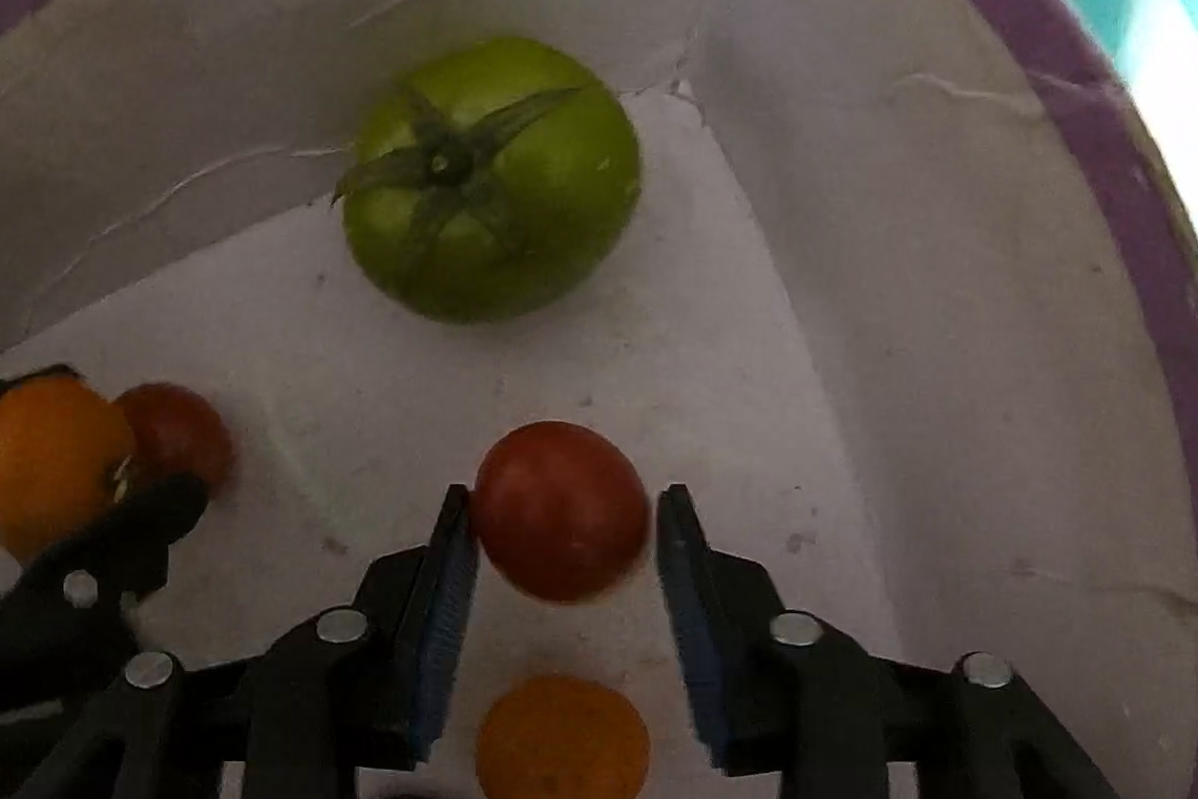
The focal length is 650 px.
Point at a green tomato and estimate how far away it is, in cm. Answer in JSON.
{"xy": [492, 175], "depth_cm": 12.1}
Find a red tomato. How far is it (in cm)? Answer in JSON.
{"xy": [561, 512], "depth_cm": 10.4}
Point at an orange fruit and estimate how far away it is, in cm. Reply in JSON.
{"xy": [51, 465], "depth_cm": 10.1}
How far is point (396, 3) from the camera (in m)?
0.120
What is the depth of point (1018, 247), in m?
0.090
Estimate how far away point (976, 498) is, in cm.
11.8
